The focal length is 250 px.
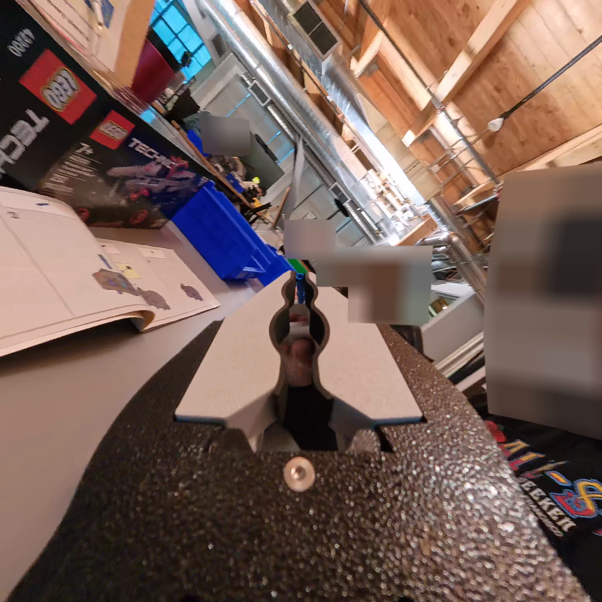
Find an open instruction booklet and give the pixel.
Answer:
[97,277]

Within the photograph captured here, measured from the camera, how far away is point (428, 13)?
260.4cm

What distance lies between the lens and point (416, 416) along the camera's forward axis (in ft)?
0.212

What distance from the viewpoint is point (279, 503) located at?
46mm

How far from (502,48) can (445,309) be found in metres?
3.017

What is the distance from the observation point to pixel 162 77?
416 mm

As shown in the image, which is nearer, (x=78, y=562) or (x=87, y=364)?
(x=78, y=562)

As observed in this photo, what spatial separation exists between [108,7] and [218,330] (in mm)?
422

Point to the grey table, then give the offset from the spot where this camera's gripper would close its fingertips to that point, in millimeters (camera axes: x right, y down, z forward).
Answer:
(65, 407), offset (-146, 81, 4)

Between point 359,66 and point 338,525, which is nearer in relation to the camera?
point 338,525

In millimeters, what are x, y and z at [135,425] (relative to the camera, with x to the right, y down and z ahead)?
(-41, 31, 62)

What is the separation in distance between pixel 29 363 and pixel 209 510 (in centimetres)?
19.0

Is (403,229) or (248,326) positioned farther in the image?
(403,229)

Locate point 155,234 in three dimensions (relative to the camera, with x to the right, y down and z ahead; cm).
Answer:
(-24.8, -11.2, 42.8)

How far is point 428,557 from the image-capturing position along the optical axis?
0.132 feet

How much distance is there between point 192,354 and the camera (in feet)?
0.270

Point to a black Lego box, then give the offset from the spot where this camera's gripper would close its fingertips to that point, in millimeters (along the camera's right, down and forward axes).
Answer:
[97, 156], offset (-179, -113, 70)

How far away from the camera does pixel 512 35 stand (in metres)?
2.157

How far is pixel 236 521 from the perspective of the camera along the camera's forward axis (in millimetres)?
44

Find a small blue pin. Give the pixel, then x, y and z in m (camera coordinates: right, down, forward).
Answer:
(300, 290), at (0.000, -0.006, 0.132)

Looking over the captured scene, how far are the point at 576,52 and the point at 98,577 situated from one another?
3.422m
